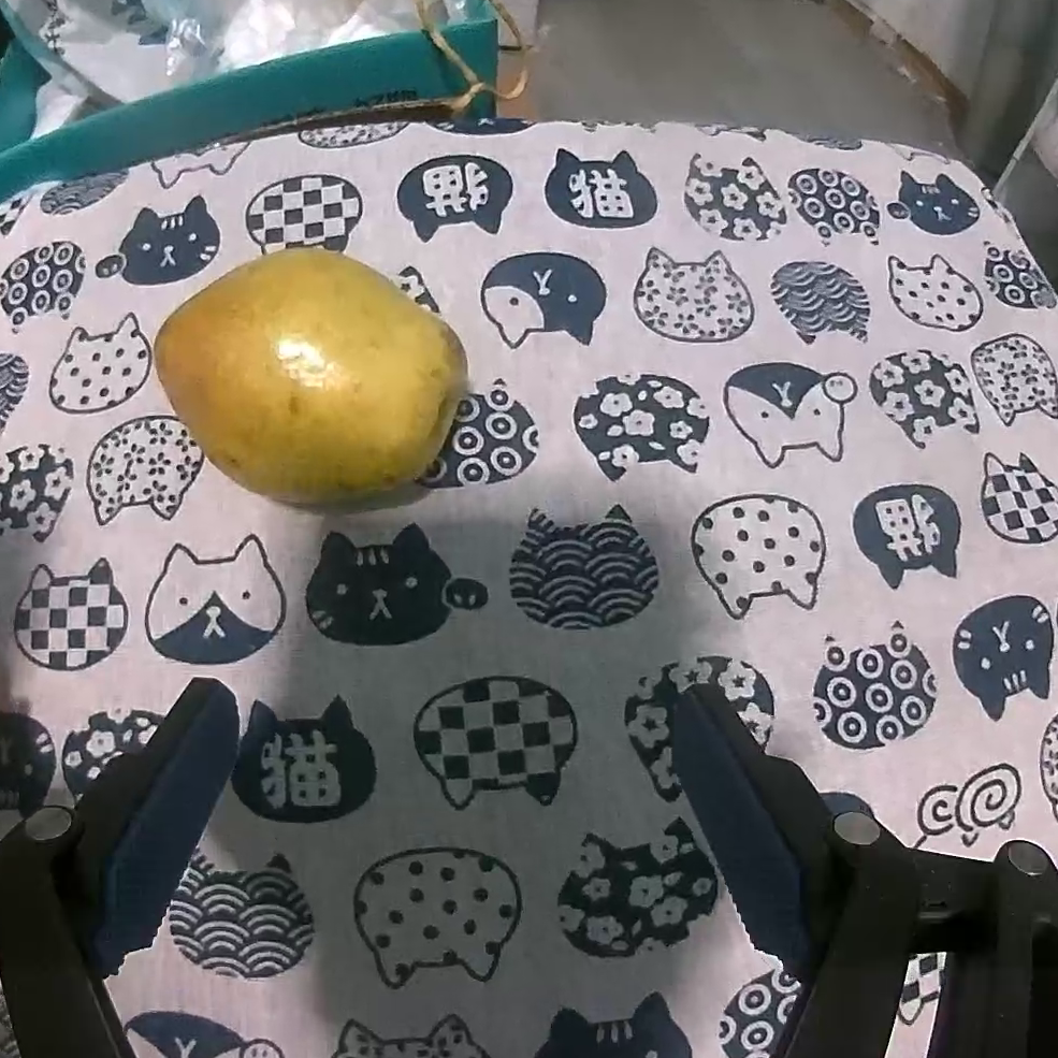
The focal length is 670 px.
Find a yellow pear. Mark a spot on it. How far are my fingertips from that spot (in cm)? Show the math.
Where the fingertips would meet: pixel (460, 703), depth ≈ 12.9 cm
Yellow pear: pixel (312, 376), depth ≈ 14.0 cm
Ahead = object depth - fingertip depth = 14.0 - 12.9 = 1.1 cm
Right of the fingertips ≈ -3.2 cm
Down from the fingertips ≈ -6.8 cm
Straight-line distance = √(ahead² + right² + down²) = √(1.1² + (-3.2)² + (-6.8)²) = 7.6 cm
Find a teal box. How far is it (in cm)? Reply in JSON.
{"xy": [227, 93], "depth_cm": 29.6}
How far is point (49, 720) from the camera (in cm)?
16.2
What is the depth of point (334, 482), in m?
0.154
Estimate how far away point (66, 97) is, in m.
0.346
